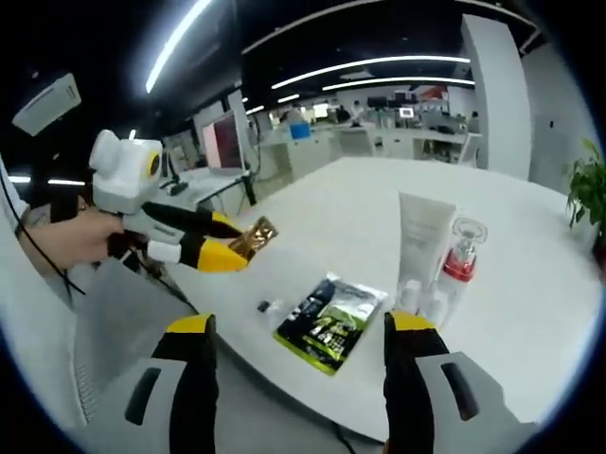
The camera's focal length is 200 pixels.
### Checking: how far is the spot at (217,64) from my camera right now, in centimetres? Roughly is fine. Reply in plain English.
Relative to the camera, the spot at (217,64) sits at a depth of 45 centimetres.

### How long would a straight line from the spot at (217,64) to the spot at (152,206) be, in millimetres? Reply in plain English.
The actual distance between the spot at (217,64) and the spot at (152,206) is close to 587 millimetres.

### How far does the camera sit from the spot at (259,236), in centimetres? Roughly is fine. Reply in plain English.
The estimated depth of the spot at (259,236) from the camera is 21 centimetres.

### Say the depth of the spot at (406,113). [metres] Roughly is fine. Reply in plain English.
The depth of the spot at (406,113) is 3.84 metres.

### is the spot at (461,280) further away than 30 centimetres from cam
no

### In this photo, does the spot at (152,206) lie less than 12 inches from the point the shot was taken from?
yes

